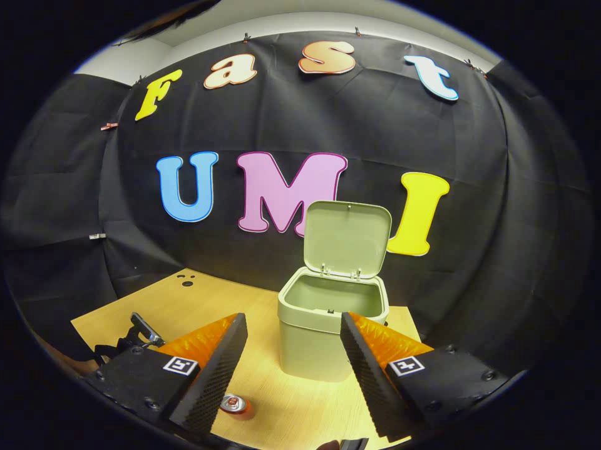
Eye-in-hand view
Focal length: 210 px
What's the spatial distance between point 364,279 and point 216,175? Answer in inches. Approx. 8.9 inches.
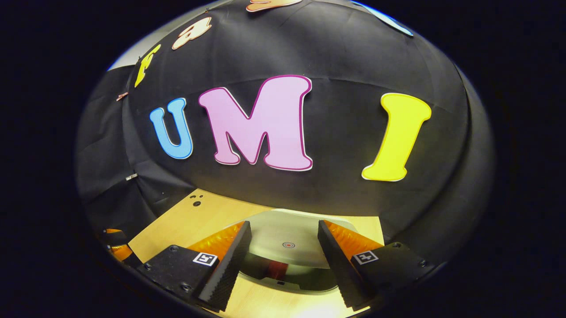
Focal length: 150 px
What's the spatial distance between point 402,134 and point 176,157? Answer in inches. Approx. 30.3 inches.
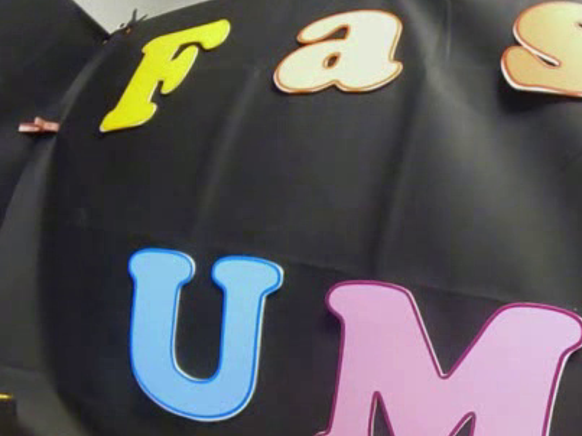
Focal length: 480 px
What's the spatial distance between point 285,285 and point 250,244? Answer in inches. Approx. 1.5 inches.
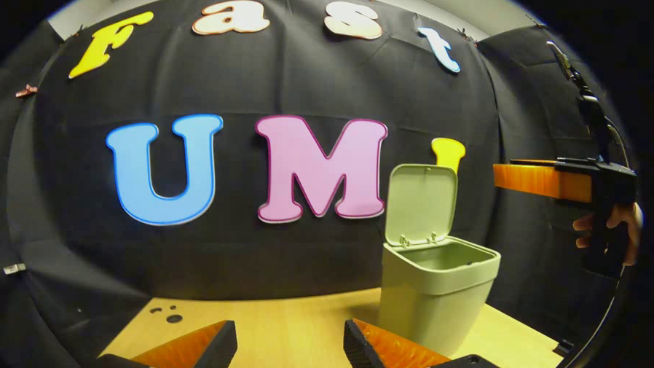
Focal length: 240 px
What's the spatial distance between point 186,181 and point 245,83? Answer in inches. Approx. 12.5 inches.
